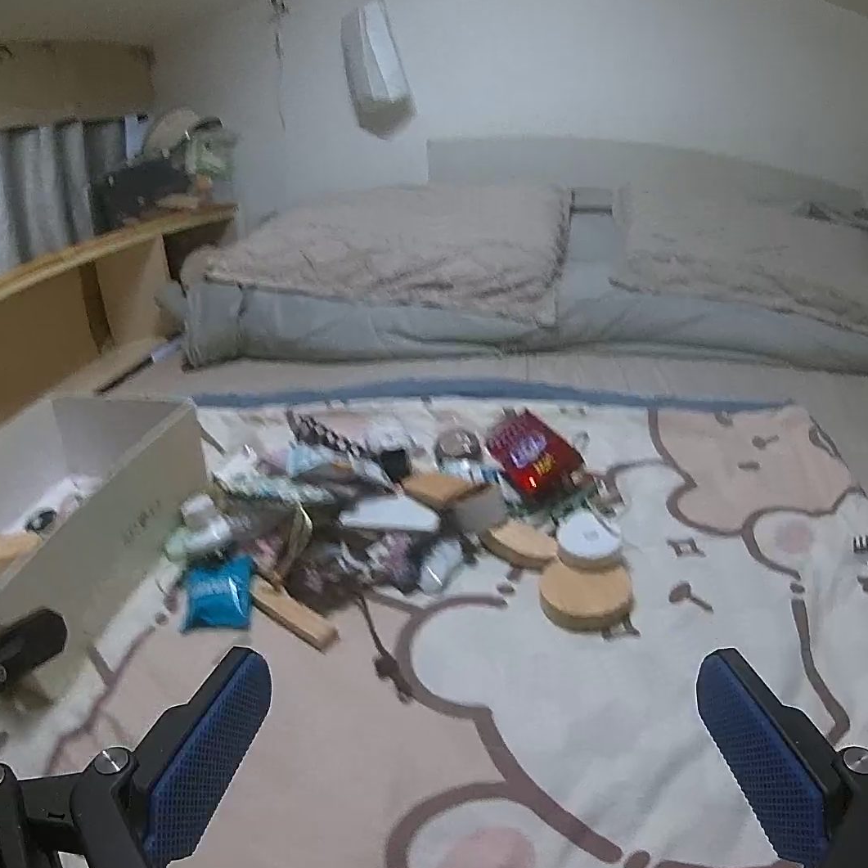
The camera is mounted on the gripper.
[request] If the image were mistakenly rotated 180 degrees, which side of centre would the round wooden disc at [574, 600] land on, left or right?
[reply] left
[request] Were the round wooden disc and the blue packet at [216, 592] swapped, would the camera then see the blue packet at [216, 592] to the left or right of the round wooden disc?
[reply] right
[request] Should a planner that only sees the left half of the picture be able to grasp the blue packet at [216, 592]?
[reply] yes
